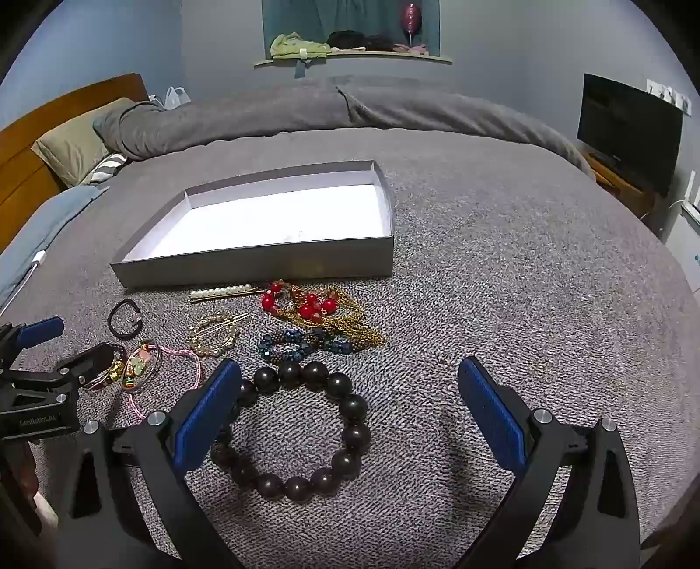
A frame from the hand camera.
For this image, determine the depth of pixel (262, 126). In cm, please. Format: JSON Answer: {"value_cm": 67.1}
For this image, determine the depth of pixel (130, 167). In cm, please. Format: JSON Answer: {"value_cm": 70.7}
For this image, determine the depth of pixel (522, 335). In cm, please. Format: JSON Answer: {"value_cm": 15.8}
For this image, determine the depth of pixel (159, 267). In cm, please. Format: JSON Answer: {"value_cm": 20.5}
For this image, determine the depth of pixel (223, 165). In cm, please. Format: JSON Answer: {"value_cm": 50.3}
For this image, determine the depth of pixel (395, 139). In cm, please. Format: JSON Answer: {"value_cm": 54.2}
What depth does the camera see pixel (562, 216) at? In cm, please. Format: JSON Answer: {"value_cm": 28.2}
